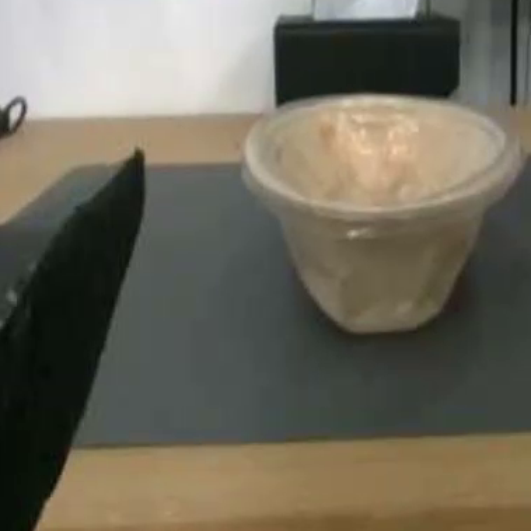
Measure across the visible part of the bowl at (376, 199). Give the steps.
True size ≈ 13.9 cm
Edges: (251, 129), (469, 252)
Apparent size = √((469 − 251)² + (252 − 129)²) = 250 px
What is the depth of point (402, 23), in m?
0.72
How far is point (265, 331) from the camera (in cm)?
36.0
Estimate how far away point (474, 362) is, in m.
0.33
